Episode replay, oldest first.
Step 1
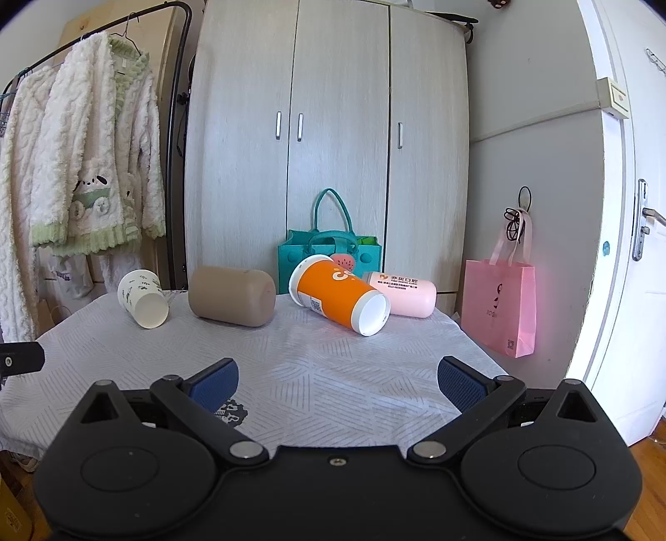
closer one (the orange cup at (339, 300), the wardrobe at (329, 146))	The orange cup
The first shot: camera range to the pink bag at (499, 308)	85.0cm
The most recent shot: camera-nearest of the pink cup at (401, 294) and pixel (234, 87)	The pink cup at (401, 294)
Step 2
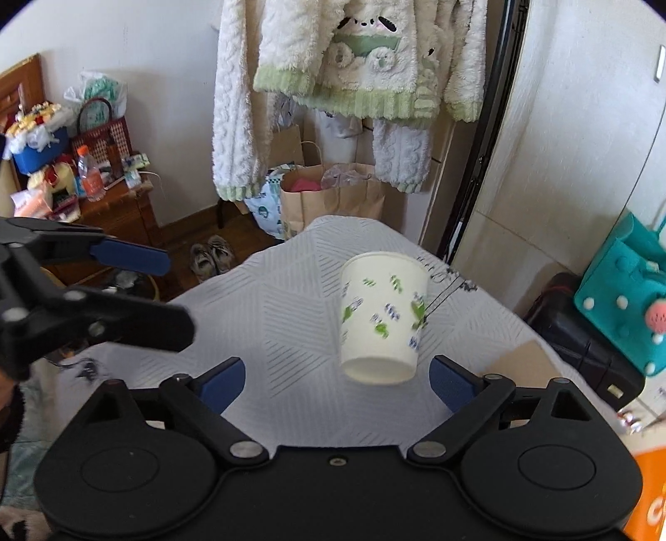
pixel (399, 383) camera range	22.5cm
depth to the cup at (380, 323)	19.6cm
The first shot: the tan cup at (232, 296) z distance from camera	37.3cm
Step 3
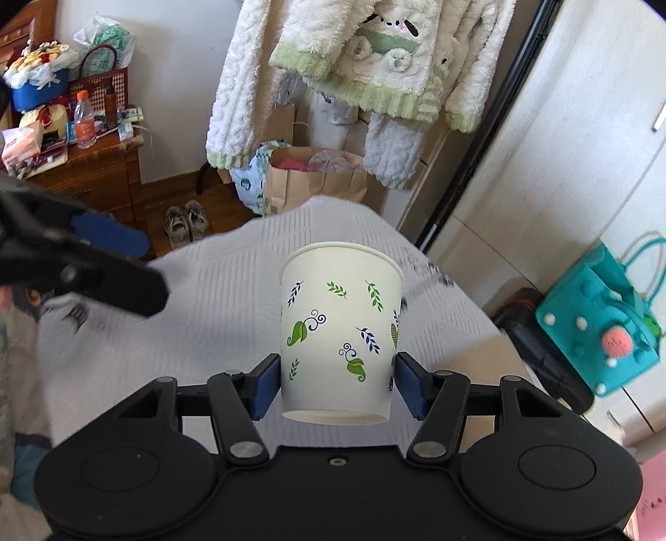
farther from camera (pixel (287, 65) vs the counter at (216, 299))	Pixel (287, 65)
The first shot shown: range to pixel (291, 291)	45.5cm
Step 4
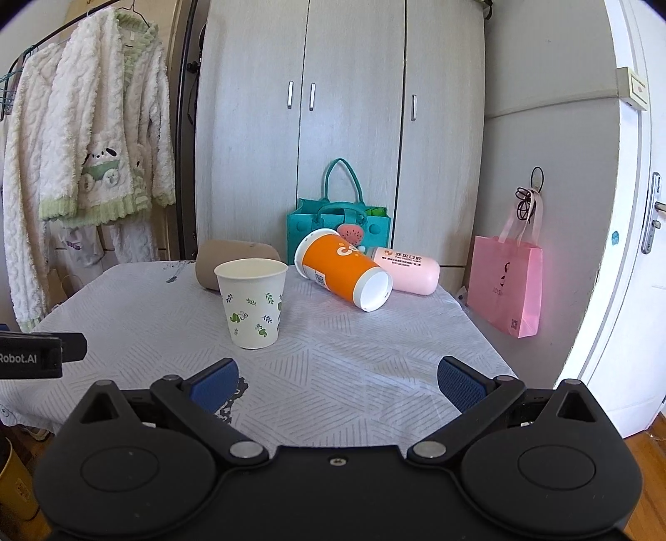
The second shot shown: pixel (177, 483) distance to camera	4.3cm
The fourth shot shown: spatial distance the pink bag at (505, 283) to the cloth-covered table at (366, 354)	72.6cm
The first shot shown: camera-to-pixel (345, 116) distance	94.6cm
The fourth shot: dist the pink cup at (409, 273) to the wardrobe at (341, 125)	71.8cm
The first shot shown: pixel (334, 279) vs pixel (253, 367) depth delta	11.5cm
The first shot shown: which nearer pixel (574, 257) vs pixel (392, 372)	Pixel (392, 372)
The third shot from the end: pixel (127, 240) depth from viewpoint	79.7cm
